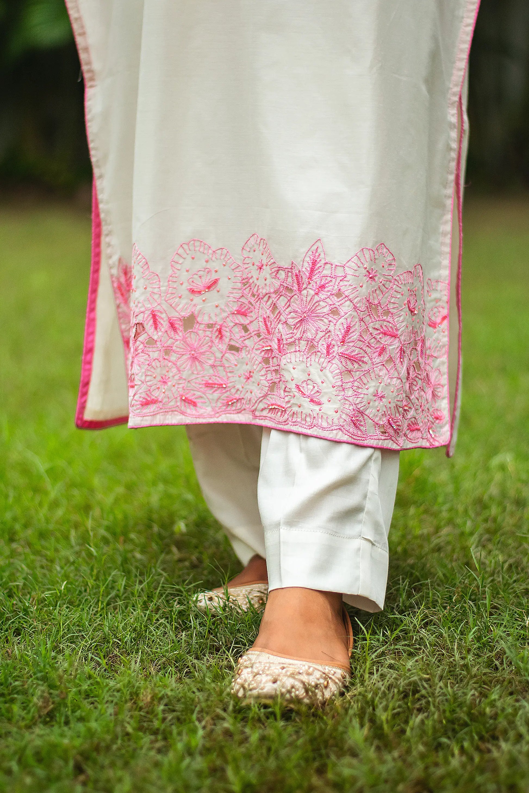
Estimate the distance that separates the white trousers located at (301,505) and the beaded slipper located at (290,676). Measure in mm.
approx. 180 millimetres
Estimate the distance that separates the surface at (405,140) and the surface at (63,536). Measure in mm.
approx. 777 millimetres
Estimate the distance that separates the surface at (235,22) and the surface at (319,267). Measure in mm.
approx. 293 millimetres
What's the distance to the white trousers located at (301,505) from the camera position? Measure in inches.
approx. 49.8 inches
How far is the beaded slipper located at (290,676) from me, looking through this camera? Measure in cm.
approx. 121.2 centimetres
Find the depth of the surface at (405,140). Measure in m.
approx. 1.304 metres
